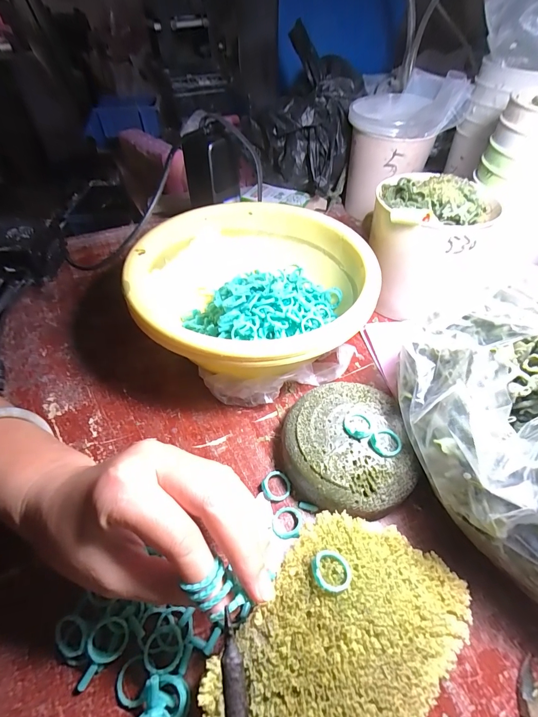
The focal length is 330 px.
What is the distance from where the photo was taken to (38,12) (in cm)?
150.4

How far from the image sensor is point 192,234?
37.9 cm

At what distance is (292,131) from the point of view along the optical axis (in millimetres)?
483

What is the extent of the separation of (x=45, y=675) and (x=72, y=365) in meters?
0.239

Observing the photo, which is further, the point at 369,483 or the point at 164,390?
the point at 164,390

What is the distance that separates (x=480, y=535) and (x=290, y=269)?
0.313m

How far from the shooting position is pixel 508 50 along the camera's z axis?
376mm

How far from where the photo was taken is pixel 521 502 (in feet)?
0.538

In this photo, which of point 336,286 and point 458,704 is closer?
point 458,704

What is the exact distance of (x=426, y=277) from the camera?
1.082 feet

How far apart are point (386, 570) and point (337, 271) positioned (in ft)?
0.911

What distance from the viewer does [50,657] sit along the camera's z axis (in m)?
0.196

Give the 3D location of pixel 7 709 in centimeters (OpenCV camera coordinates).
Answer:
(-14.3, 19.2, 18.2)

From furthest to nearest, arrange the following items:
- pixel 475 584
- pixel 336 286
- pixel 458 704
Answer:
pixel 336 286 > pixel 475 584 > pixel 458 704

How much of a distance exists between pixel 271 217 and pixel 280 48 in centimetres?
46.6

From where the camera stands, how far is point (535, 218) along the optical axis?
31.7cm

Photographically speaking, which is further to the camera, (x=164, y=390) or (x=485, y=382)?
(x=164, y=390)

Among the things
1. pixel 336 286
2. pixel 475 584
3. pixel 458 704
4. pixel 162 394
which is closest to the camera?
pixel 458 704

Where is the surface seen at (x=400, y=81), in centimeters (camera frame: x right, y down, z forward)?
(22.9, -48.3, 57.9)

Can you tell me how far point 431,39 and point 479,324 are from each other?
1.188 m

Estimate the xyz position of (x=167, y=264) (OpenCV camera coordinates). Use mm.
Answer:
(-109, -101, 358)

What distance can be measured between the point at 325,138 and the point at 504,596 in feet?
1.839

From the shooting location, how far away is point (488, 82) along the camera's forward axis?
40.0 centimetres
